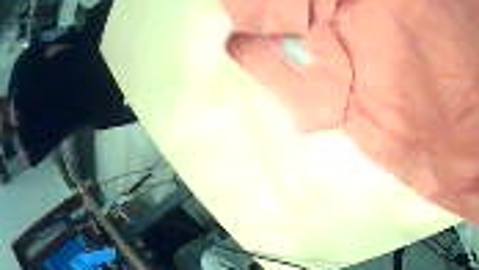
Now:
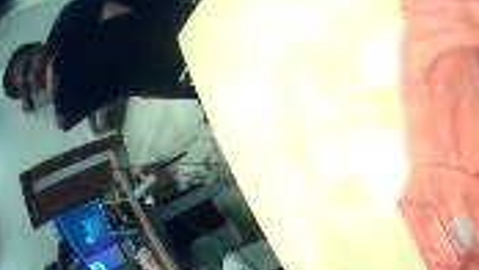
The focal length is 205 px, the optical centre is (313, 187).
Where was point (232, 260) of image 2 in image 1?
[207, 257]
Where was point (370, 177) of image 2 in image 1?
[223, 68]
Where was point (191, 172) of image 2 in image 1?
[161, 192]
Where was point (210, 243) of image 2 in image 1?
[190, 252]
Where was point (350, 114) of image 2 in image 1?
[196, 28]
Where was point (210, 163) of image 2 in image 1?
[178, 180]
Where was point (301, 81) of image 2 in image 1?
[166, 27]
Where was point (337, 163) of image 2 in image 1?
[200, 72]
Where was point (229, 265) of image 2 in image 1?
[207, 263]
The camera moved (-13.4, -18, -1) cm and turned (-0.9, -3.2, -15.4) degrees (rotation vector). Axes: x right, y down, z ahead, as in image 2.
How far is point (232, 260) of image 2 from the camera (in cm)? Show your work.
Match in image 1: (207, 257)
Lens distortion: too large to triangulate
Depth ≈ 97.4 cm
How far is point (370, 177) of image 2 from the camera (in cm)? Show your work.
Match in image 1: (223, 68)
Lens distortion: too large to triangulate
Depth ≈ 25.8 cm
